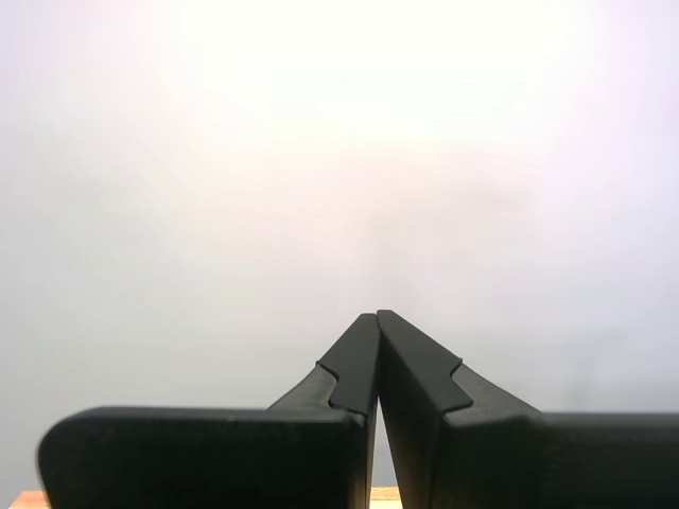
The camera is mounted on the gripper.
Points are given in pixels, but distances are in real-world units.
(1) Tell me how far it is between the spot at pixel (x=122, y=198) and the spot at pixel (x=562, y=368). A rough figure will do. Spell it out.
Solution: One thousand ninety-two millimetres.
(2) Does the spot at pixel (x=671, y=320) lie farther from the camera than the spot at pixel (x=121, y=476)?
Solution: Yes.
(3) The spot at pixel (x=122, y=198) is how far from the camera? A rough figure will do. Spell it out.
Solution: Eight hundred seventy-nine millimetres.
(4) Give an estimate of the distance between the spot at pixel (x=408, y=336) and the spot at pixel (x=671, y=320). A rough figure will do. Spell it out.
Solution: One thousand two hundred seven millimetres.
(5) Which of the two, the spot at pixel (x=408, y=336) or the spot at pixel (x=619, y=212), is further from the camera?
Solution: The spot at pixel (x=619, y=212).
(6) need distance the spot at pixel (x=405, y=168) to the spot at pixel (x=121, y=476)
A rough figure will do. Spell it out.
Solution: Eight hundred seventy-six millimetres.
